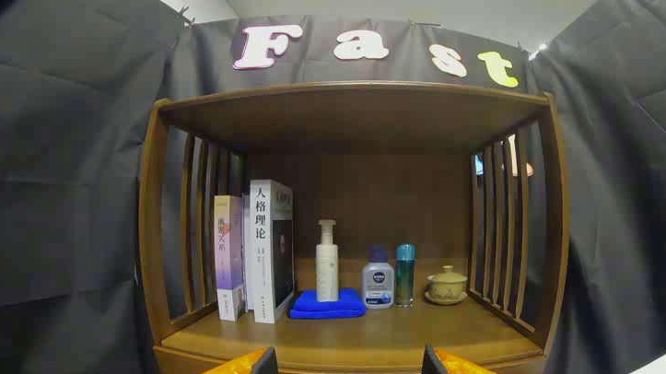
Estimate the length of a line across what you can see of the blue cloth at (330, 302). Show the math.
True span ~ 12.1 cm
Edges: (293, 305), (361, 301)
Span in pixels = sqrt((361 - 293)**2 + (305 - 301)**2) = 68 px
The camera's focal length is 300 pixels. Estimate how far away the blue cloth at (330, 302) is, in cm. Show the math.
Depth = focal length * true span / span in pixels = 300 * 12.1 / 68 = 53.4 cm
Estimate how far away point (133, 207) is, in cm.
77.2
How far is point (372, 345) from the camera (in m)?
0.395
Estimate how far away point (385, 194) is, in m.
0.672
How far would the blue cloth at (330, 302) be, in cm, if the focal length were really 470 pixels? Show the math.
Depth = focal length * true span / span in pixels = 470 * 12.1 / 68 = 83.6 cm
